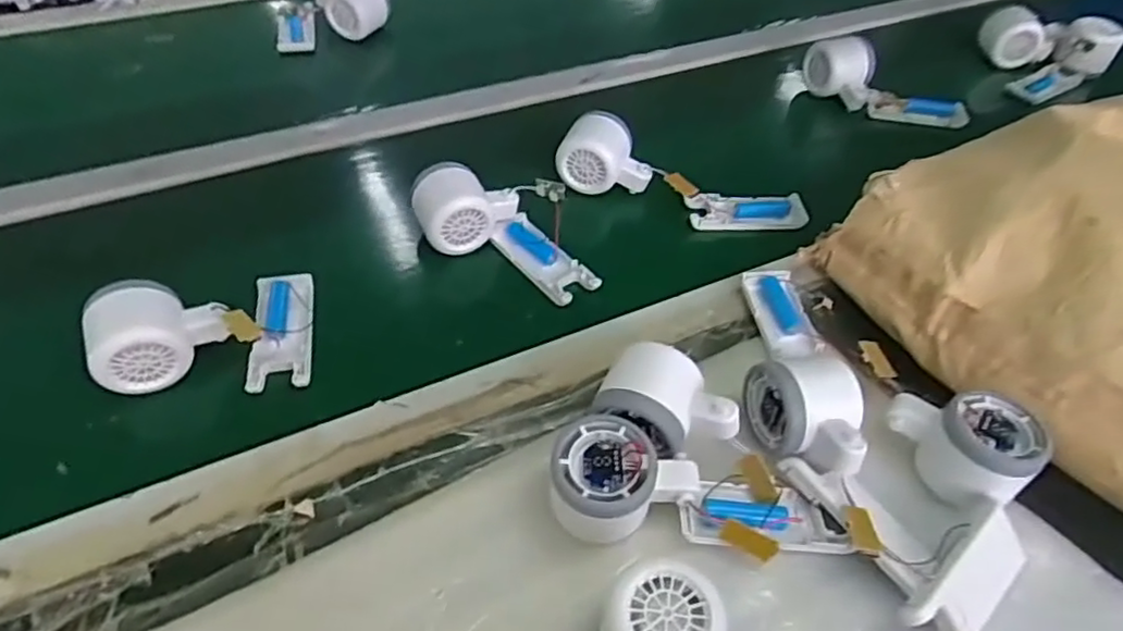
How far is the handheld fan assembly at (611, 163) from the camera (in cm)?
61.2
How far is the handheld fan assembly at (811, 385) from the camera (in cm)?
47.1
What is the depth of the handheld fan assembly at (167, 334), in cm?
47.5
